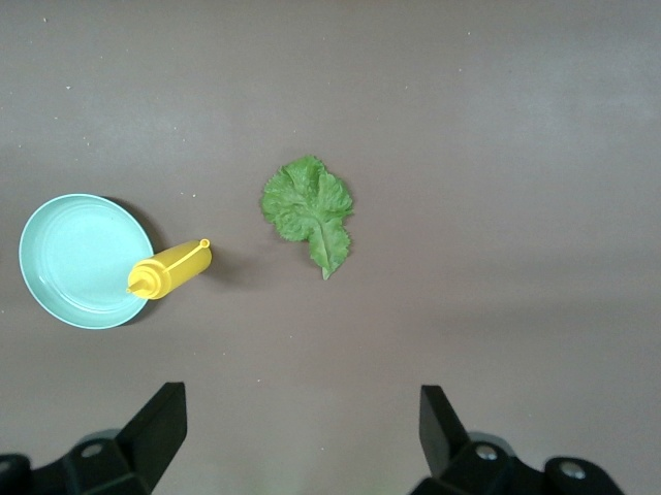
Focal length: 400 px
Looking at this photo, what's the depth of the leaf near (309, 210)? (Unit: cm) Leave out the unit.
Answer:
54.9
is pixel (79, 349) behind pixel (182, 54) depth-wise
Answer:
yep
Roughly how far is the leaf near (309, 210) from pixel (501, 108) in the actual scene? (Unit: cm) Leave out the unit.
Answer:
29.0
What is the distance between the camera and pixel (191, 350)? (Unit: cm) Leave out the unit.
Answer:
61.0
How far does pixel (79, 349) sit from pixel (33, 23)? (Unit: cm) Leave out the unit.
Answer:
46.8
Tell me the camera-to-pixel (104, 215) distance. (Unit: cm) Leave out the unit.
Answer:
56.9
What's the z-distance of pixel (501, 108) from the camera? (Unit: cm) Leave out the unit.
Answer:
52.8
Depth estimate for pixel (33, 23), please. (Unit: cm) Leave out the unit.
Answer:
53.4
